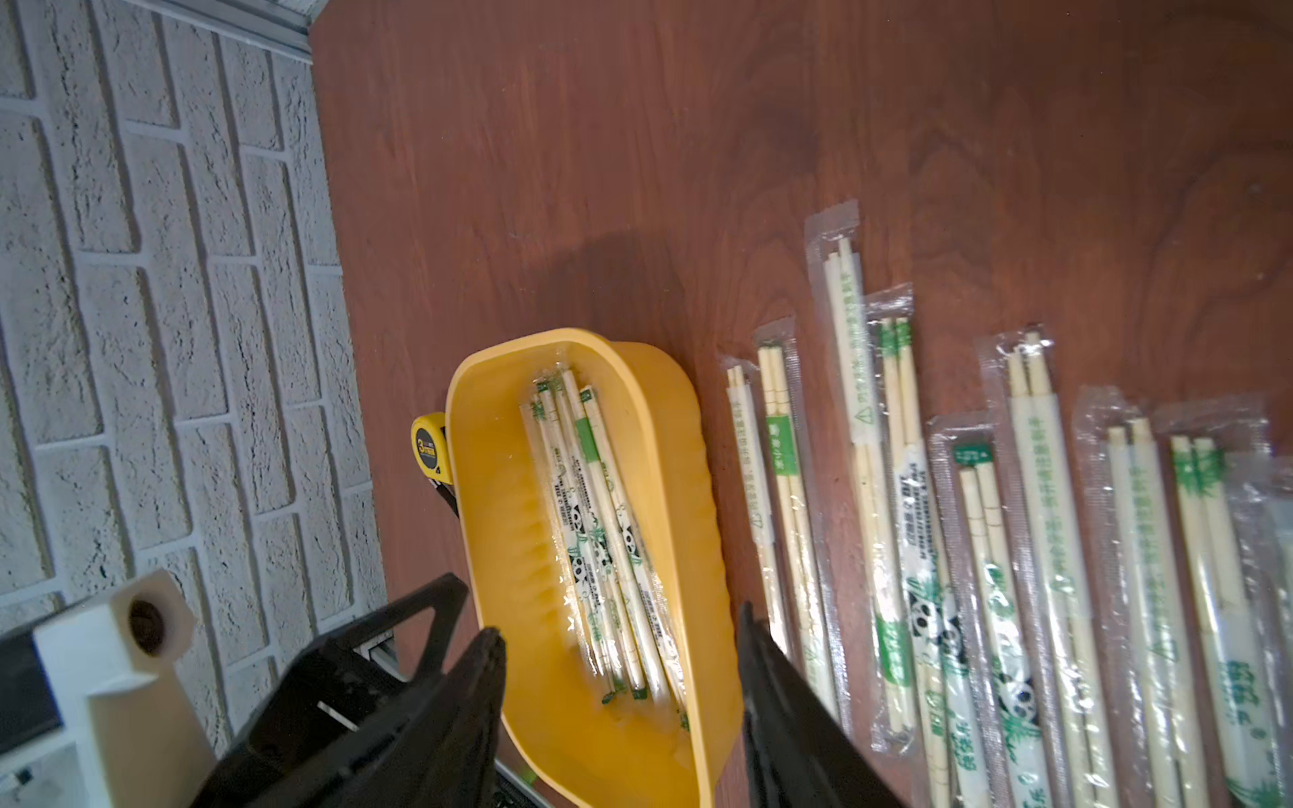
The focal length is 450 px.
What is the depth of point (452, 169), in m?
0.36
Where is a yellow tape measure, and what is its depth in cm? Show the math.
Location: (428, 425)
Endpoints: (426, 414), (434, 481)
Size in the image = √((434 − 426)² + (481 − 414)²) = 67 px
Actual size ≈ 5.6 cm
Distance from the camera = focal length × actual size / size in the image = 450 × 5.6 / 67 = 37.6 cm
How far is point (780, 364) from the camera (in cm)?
21.3
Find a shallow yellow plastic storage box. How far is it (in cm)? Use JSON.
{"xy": [599, 750], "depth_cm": 28.1}
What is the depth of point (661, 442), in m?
0.20
